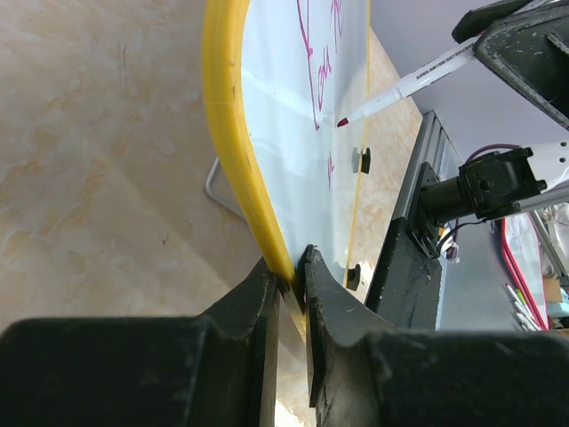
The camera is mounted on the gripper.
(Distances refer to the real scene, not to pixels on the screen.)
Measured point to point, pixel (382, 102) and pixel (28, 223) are 19.4 cm apart.
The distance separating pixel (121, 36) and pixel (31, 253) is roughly 16.4 cm.
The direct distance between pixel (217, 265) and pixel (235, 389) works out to 20.0 cm.
